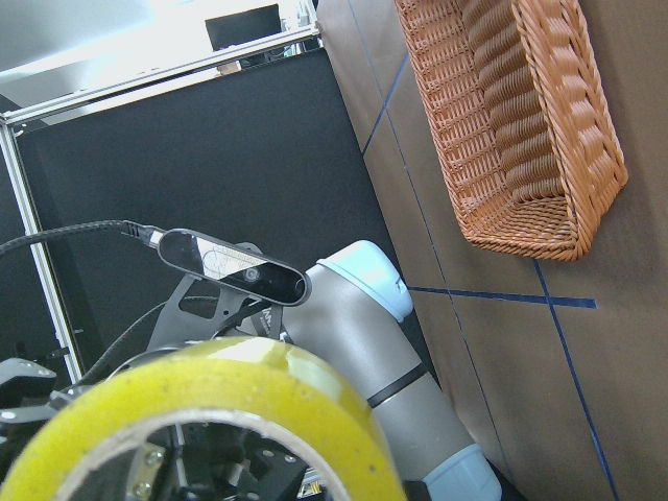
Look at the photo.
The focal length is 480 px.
Estimate how far the spot at (320, 460) lies from the spot at (156, 438) in the physical scene.
Answer:
5.1 cm
What's the range from the camera to the spot at (590, 288)?
Answer:
47.2 cm
What is the depth value of the spot at (453, 313)?
Answer:
97.9 cm
